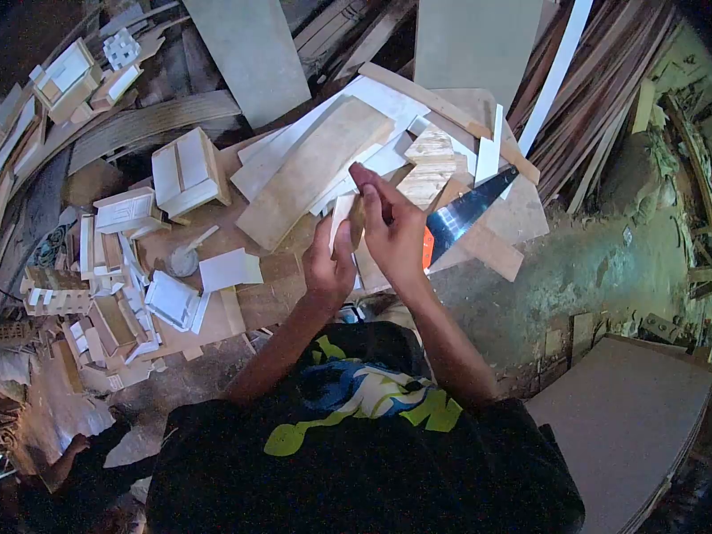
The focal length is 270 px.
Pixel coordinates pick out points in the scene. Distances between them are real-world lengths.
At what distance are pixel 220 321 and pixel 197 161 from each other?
0.399 m

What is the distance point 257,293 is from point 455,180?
1.955ft

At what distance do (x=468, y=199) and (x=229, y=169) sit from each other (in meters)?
0.650

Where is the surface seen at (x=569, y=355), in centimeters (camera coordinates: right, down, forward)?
(144.1, 58.4, 134.7)

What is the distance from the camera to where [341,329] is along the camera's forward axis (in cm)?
53.3

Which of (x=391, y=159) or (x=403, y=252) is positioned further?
(x=391, y=159)

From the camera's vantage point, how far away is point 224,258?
52.3cm

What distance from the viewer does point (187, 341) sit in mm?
617

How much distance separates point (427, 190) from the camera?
66.5 centimetres

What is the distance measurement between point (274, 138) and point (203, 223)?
0.298m

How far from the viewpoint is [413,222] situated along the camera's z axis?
29.6 centimetres

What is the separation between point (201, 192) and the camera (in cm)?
54.1

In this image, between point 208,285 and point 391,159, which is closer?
point 208,285

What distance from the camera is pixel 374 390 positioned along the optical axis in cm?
31.3

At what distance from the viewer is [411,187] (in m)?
0.659

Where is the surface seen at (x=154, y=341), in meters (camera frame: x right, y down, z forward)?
(-0.547, 0.202, 0.578)

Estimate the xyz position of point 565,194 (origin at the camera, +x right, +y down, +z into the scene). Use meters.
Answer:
(1.441, -0.497, 1.416)

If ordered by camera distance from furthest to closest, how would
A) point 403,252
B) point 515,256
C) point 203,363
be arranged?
point 203,363 > point 515,256 > point 403,252

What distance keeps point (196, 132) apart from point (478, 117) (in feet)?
2.621

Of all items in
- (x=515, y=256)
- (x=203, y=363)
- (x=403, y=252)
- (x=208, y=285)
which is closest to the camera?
(x=403, y=252)

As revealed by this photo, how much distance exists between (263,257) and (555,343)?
1724 millimetres

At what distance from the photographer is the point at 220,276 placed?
519 millimetres
